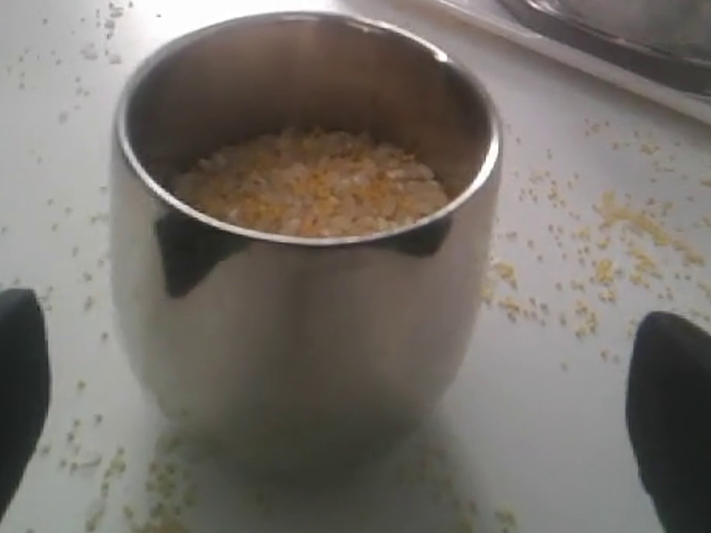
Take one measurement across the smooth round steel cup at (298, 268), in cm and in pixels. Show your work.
Real size ≈ 9.6 cm
Opposite edges: (284, 476), (316, 12)
Apparent size = √((316 − 284)² + (476 − 12)²) = 465 px
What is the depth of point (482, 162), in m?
0.141
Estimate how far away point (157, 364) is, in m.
0.144
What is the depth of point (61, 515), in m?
0.158
